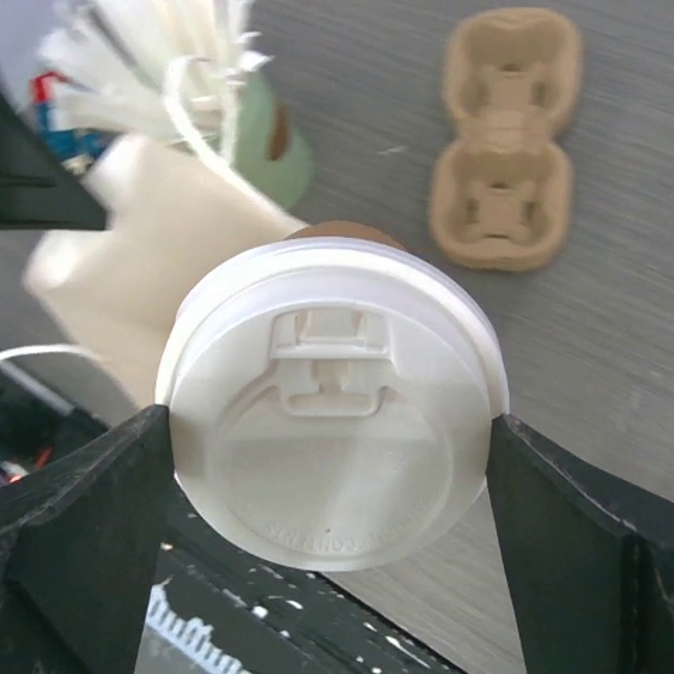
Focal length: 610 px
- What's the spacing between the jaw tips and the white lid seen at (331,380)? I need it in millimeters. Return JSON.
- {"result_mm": 18}
